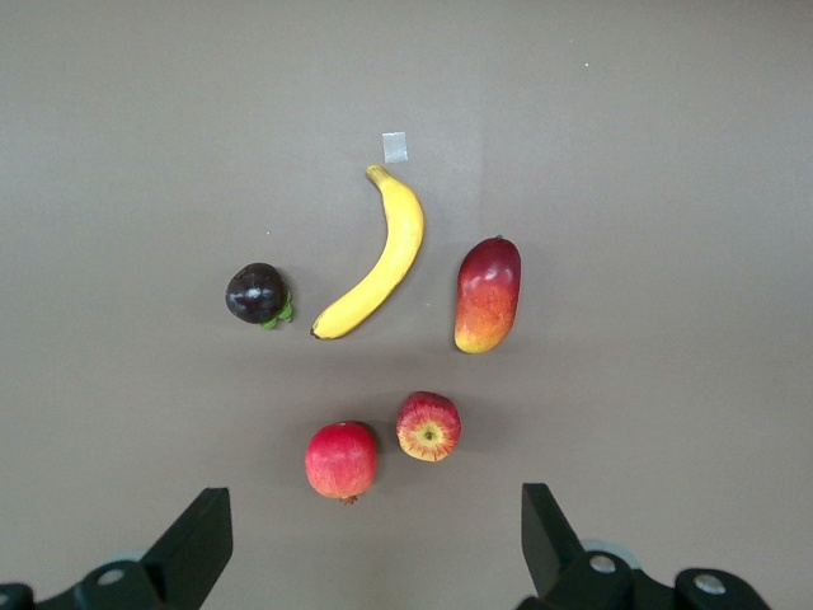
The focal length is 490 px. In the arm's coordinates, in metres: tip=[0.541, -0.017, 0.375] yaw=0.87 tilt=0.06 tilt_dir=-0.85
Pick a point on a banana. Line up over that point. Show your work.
Banana: at (362, 299)
Going straight down, the gripper lands at: (404, 315)
Error right in the image ≈ -0.042 m
Error up in the image ≈ 0.022 m
Image right, in the arm's axes = (cos(yaw), sin(yaw)) = (cos(0.87), sin(0.87)) = (0.645, 0.764)
Image up, in the arm's axes = (-sin(yaw), cos(yaw)) = (-0.764, 0.645)
Move = error right × image right + error up × image up = -0.042 × (0.645, 0.764) + 0.022 × (-0.764, 0.645) = (-0.044, -0.018) m
Target = tip + move = (0.541, -0.017) + (-0.044, -0.018) = (0.497, -0.035) m
Length of the move = √((-0.044)² + (-0.018)²) = 0.048 m
Lined up to begin with (within 0.02 m)? 0.048 ≥ 0.02, so no
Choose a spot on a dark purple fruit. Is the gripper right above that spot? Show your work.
Dark purple fruit: at (258, 295)
Going straight down, the gripper lands at: (404, 315)
Error right in the image ≈ -0.144 m
Error up in the image ≈ 0.031 m
Image right, in the arm's axes = (cos(yaw), sin(yaw)) = (cos(0.87), sin(0.87)) = (0.645, 0.764)
Image up, in the arm's axes = (-sin(yaw), cos(yaw)) = (-0.764, 0.645)
Move = error right × image right + error up × image up = -0.144 × (0.645, 0.764) + 0.031 × (-0.764, 0.645) = (-0.117, -0.090) m
Target = tip + move = (0.541, -0.017) + (-0.117, -0.090) = (0.424, -0.107) m
Length of the move = √((-0.117)² + (-0.090)²) = 0.148 m
Lined up (within 0.02 m)? 0.148 ≥ 0.02, so no
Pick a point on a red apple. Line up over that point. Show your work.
Red apple: at (427, 426)
Going straight down, the gripper lands at: (404, 315)
Error right in the image ≈ 0.023 m
Error up in the image ≈ -0.103 m
Image right, in the arm's axes = (cos(yaw), sin(yaw)) = (cos(0.87), sin(0.87)) = (0.645, 0.764)
Image up, in the arm's axes = (-sin(yaw), cos(yaw)) = (-0.764, 0.645)
Move = error right × image right + error up × image up = 0.023 × (0.645, 0.764) + (-0.103) × (-0.764, 0.645) = (0.094, -0.049) m
Target = tip + move = (0.541, -0.017) + (0.094, -0.049) = (0.635, -0.066) m
Length of the move = √(0.094² + (-0.049)²) = 0.106 m
Lined up to begin with (within 0.02 m)? 0.106 ≥ 0.02, so no
